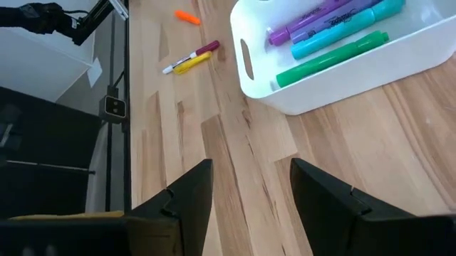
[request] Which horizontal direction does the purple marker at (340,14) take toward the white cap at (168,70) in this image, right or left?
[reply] left
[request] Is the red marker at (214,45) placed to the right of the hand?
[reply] no
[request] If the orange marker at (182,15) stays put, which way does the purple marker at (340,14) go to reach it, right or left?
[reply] left
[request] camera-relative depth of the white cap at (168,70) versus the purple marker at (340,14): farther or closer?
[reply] farther
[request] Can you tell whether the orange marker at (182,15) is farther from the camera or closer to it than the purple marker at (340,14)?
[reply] farther
